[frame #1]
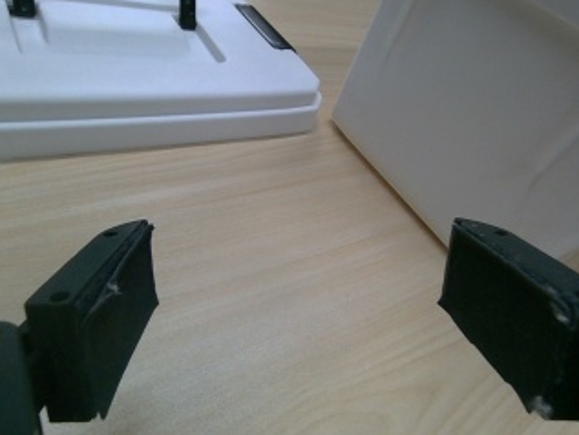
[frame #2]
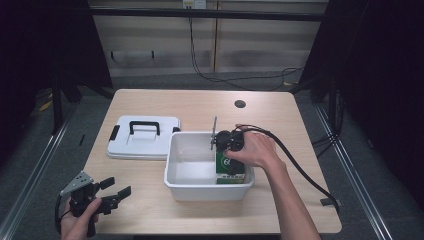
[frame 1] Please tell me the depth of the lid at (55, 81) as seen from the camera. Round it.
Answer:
Around 19 cm.
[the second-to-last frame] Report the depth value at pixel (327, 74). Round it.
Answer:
Around 36 cm.
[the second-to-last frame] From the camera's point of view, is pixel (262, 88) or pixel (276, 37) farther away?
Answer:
Pixel (276, 37).
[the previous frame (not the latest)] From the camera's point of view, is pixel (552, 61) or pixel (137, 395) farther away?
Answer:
Pixel (552, 61).
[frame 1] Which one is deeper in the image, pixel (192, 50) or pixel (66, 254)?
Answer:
Pixel (192, 50).
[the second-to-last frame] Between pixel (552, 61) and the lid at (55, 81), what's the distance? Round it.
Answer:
Around 23 cm.
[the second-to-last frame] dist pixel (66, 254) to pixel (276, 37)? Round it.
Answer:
Around 22 cm.
